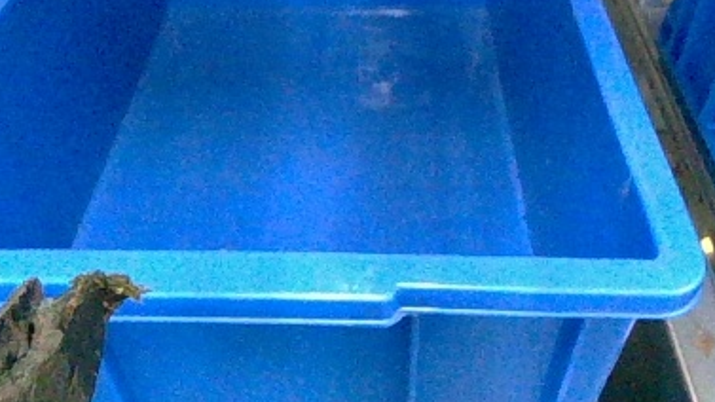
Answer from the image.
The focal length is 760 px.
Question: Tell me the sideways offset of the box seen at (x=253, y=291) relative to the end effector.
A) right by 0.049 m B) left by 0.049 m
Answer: B

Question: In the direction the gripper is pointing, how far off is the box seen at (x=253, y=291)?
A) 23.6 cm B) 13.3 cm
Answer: B

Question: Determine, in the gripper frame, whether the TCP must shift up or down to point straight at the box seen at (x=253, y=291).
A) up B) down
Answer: B

